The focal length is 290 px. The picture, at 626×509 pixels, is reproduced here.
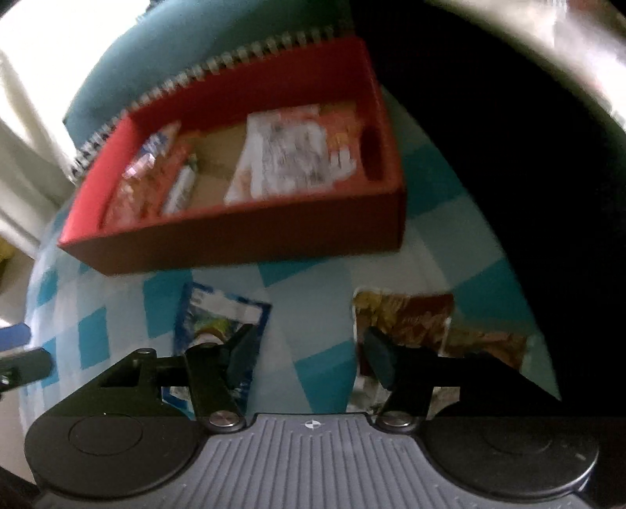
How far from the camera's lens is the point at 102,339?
0.23 meters

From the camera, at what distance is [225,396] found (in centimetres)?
6.5

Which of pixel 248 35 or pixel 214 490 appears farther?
pixel 248 35

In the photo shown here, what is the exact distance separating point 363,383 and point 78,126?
0.42 m

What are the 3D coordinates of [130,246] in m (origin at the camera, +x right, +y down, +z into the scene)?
(-0.138, -0.013, 0.190)

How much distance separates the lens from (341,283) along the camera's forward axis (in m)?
0.19

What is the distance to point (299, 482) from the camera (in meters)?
0.04

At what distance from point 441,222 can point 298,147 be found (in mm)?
115

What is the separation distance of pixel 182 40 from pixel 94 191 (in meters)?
0.19

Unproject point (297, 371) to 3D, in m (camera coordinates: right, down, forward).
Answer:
(-0.009, 0.068, 0.174)

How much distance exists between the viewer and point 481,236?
17.4 centimetres

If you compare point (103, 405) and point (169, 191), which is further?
point (169, 191)

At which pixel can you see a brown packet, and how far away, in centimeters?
[414, 317], 16.3 centimeters

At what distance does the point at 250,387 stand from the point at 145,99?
0.32 metres

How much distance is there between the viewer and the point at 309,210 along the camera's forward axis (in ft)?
0.48

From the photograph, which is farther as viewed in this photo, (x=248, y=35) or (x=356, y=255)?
(x=248, y=35)

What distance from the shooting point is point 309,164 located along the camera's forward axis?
194 mm

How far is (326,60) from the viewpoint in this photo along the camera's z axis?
0.733 ft
